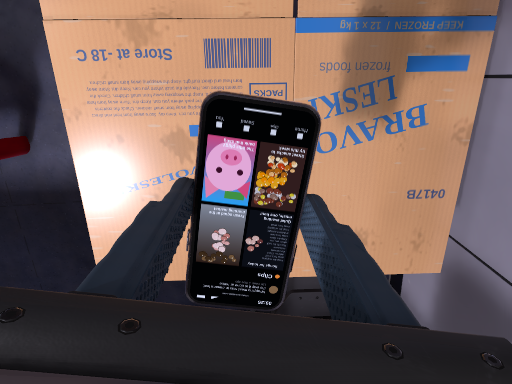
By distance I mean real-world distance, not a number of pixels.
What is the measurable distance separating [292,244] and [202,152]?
85 millimetres

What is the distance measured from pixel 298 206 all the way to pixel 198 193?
2.52 inches

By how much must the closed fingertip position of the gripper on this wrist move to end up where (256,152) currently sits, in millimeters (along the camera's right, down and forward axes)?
(5, -31, -19)

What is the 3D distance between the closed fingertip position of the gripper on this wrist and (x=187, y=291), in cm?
7.7

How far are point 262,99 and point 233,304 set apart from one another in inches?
5.64

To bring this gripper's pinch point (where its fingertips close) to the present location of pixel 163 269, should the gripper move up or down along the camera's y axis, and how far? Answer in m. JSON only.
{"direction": "down", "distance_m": 0.026}

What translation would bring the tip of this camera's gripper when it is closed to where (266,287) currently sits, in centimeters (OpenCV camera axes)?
(1.2, 6.0, 1.4)

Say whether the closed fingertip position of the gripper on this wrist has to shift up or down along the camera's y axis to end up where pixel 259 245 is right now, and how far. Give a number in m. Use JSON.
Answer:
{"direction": "down", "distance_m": 0.029}

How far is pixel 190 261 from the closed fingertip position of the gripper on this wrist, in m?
0.06

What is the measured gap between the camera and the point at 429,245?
0.53 meters

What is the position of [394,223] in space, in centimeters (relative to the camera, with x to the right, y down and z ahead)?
(22.7, 5.2, 51.6)

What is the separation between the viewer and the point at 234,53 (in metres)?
0.42

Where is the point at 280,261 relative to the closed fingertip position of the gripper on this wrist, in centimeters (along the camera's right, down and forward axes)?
(2.2, 4.0, 0.7)

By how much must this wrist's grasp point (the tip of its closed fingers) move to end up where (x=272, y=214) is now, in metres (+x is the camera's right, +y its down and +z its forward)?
(0.016, 0.007, -0.005)

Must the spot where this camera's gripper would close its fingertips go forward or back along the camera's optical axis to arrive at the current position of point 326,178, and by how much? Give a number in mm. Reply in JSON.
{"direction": "forward", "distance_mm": 278}

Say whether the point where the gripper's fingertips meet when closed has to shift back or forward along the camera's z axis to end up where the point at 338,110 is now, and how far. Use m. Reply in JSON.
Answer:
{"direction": "forward", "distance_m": 0.243}

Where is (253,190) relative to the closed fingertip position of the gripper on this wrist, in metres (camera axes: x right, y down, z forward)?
(0.003, -0.008, -0.011)

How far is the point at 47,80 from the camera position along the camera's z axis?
0.85m

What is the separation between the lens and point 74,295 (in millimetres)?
73

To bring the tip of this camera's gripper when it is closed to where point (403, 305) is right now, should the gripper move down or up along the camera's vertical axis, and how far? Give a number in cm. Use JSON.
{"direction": "down", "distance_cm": 3.1}
